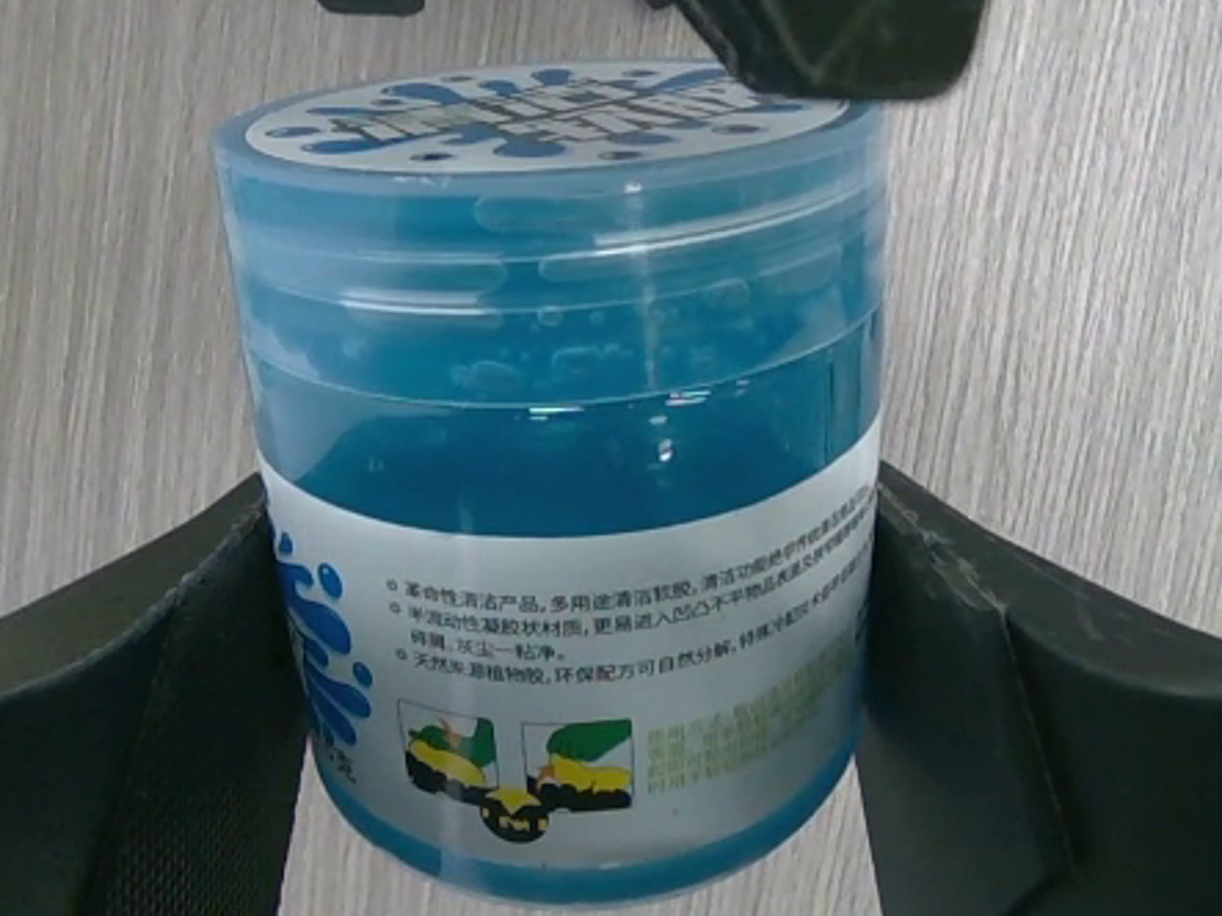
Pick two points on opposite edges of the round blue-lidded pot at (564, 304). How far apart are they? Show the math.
Actual span ≈ 5.8 cm
Edge pixels: (275, 523), (876, 440)
Apparent span = √((876 − 275)² + (523 − 440)²) = 607 px
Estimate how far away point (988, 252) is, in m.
0.280
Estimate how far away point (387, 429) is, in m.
0.086
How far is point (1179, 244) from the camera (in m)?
0.270
